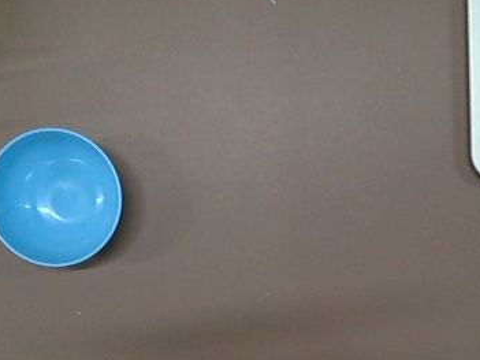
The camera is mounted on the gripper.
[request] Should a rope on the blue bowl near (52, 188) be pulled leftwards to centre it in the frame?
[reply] no
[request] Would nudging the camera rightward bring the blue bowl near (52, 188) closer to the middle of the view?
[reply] no
